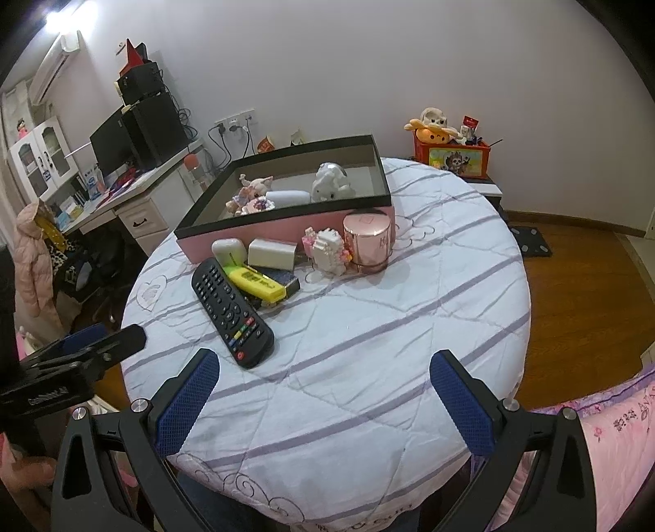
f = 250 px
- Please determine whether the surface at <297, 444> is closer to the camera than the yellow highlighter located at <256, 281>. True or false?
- true
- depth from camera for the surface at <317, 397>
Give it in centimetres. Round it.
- 18 cm
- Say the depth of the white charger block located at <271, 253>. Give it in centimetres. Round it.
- 26 cm
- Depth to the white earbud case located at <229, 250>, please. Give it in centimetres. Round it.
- 28 cm
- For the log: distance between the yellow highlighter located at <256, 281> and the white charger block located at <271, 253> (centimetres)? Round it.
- 3 cm
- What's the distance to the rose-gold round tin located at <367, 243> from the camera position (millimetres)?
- 228 mm
